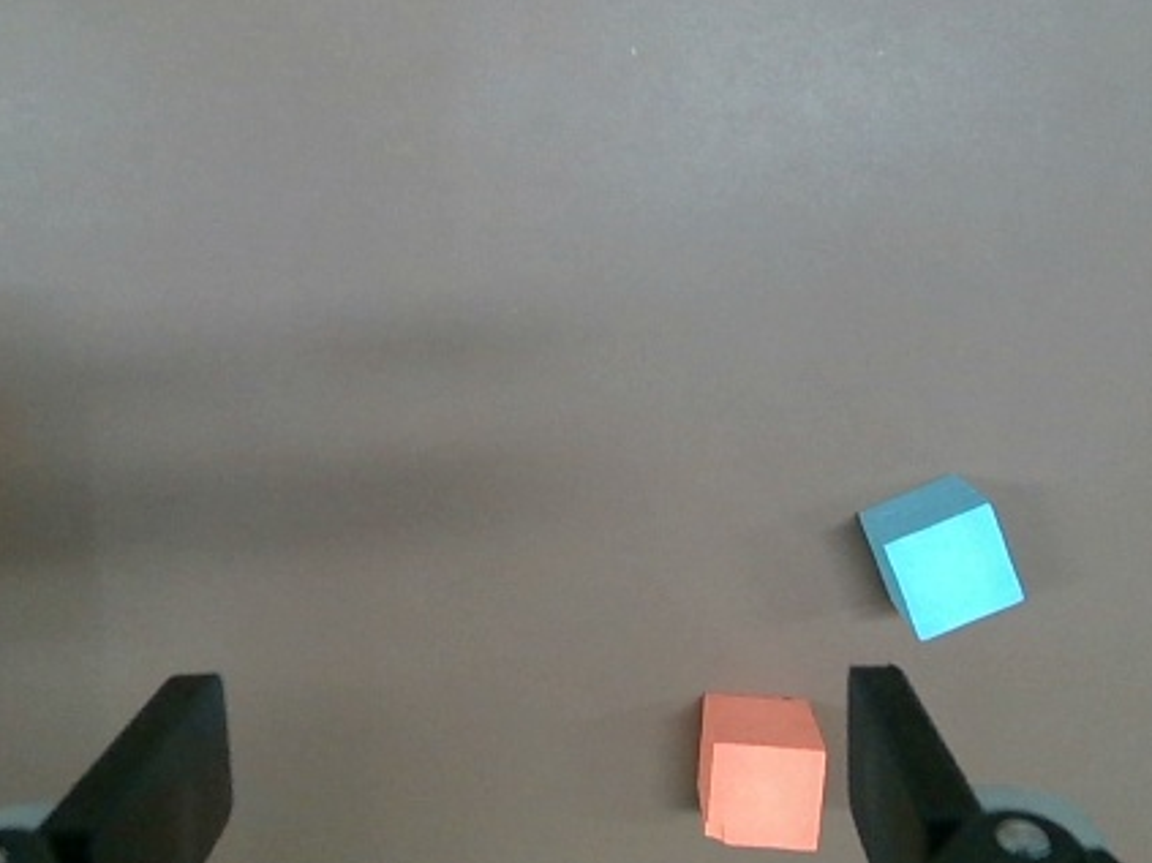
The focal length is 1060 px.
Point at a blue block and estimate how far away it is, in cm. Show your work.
Location: (940, 551)
Opposite edges: (916, 491), (970, 622)
Apparent span = sqrt((970 - 916)^2 + (622 - 491)^2) = 142 px
Physical span: about 7.5 cm
Depth = focal length * physical span / apparent span = 1060 * 7.5 / 142 = 56.0 cm
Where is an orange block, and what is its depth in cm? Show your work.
Location: (763, 758)
Opposite edges: (701, 767), (823, 776)
Apparent span = sqrt((823 - 701)^2 + (776 - 767)^2) = 122 px
Physical span: about 6.7 cm
Depth = focal length * physical span / apparent span = 1060 * 6.7 / 122 = 58.2 cm
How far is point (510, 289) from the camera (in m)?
0.593
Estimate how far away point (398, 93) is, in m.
0.580
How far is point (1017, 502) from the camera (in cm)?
61.2
